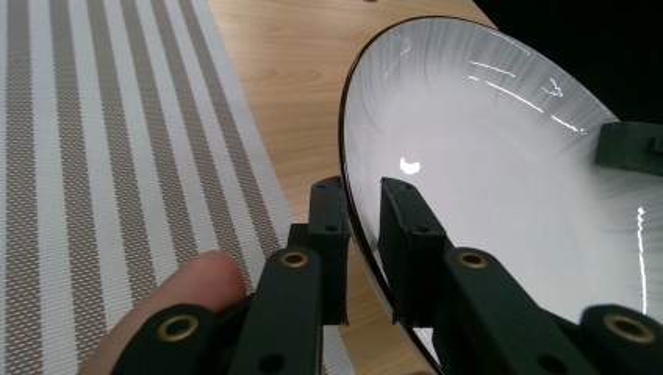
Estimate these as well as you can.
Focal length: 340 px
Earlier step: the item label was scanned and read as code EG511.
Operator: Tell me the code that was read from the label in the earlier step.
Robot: EG511
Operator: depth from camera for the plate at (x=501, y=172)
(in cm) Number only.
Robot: 17.8
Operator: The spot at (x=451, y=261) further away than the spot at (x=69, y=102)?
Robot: No
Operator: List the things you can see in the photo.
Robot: plate, striped mat, table, gripper, fingertip
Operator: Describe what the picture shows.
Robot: A black gripper holds the dark rim of a tilted white plate above a wooden table, beside a striped mat and a fingertip.
